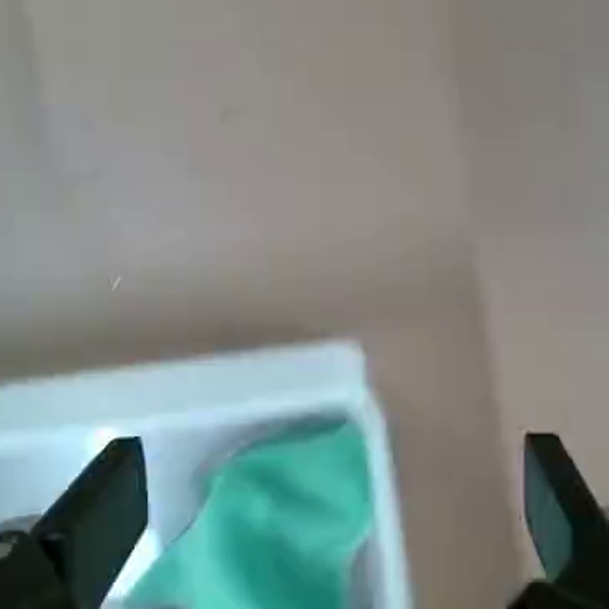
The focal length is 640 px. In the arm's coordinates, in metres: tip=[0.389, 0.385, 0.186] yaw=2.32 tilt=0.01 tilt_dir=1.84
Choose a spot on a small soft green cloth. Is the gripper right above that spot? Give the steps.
Small soft green cloth: pixel (279, 530)
Going straight down, the gripper lands at: (357, 276)
Gap right in the picture ≈ -0.040 m
Gap up in the picture ≈ -0.122 m
Picture right, in the arm's axes = (cos(yaw), sin(yaw)) = (cos(2.32), sin(2.32)) = (-0.681, 0.732)
Picture up, in the arm's axes = (-sin(yaw), cos(yaw)) = (-0.732, -0.681)
Move = gap right × picture right + gap up × picture up = -0.040 × (-0.681, 0.732) + (-0.122) × (-0.732, -0.681) = (0.117, 0.054) m
Goal = tip + move = (0.389, 0.385) + (0.117, 0.054) = (0.506, 0.439) m
Distance to move = √(0.117² + 0.054²) = 0.129 m
Lined up (within 0.02 m)? 0.129 ≥ 0.02, so no
